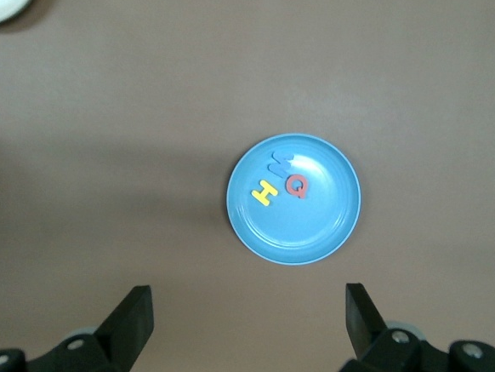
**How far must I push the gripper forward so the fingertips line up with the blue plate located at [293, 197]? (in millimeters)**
338 millimetres

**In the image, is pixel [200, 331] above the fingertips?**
no

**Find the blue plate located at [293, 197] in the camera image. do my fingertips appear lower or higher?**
lower

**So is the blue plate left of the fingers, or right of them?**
right

